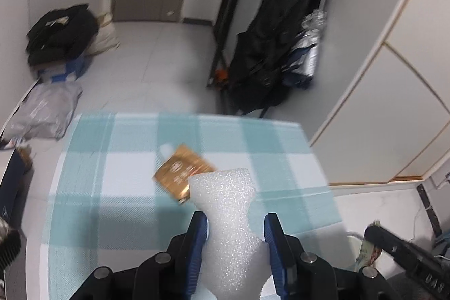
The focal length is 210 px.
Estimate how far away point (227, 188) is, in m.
0.111
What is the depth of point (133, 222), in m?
0.223
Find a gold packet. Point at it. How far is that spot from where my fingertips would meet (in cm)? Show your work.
Where the fingertips would meet: at (233, 222), depth: about 13.1 cm
Gold packet: at (184, 164), depth: about 26.8 cm
Ahead = object depth - fingertip depth = 26.8 - 13.1 = 13.7 cm
Right of the fingertips: about -6.4 cm
Down from the fingertips: about -4.0 cm
Distance = sqrt(ahead^2 + right^2 + down^2) = sqrt(13.7^2 + (-6.4)^2 + (-4.0)^2) = 15.6 cm
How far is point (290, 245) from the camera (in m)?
0.086
